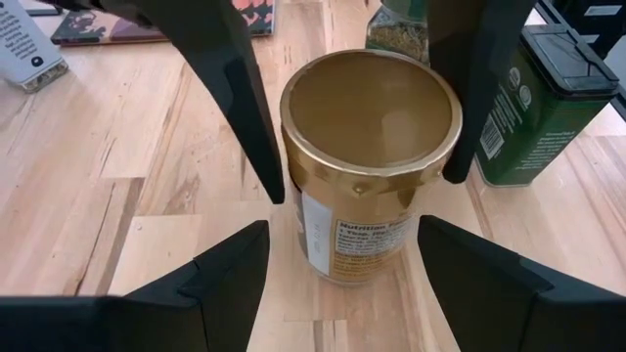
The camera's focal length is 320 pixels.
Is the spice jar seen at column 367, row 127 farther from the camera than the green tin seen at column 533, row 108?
no
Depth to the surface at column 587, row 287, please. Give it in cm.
I'd say 6.1 centimetres.
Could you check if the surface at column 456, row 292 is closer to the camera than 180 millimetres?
yes
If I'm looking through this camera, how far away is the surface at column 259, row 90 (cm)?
10.5 centimetres from the camera.
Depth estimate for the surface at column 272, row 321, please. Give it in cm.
Somewhere near 16.8 centimetres.
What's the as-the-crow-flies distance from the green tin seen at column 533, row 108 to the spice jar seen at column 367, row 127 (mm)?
My estimate is 118 millimetres.
